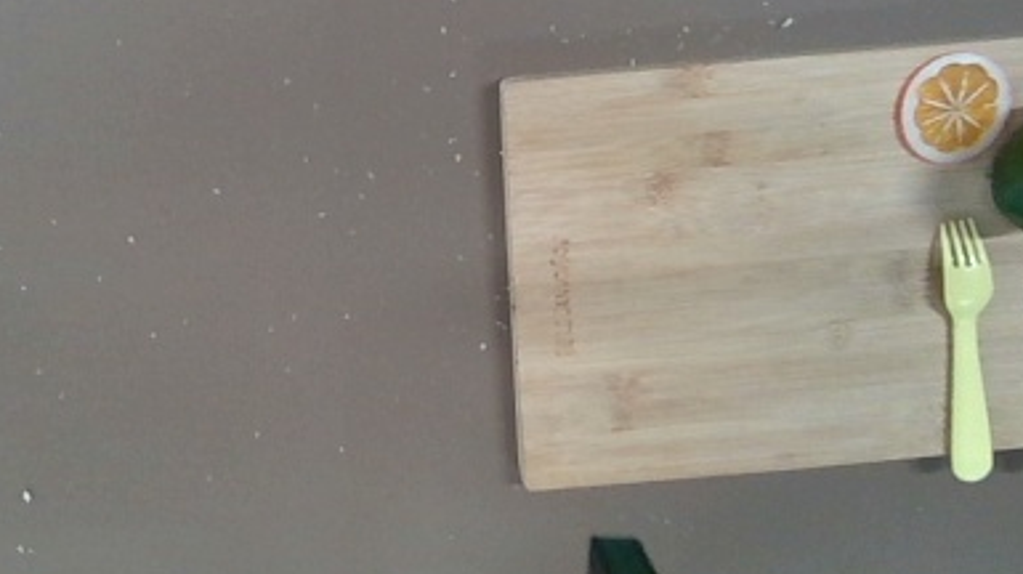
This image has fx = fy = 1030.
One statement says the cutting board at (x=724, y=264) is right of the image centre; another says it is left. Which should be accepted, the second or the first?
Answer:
the first
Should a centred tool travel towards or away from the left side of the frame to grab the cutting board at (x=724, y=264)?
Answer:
away from
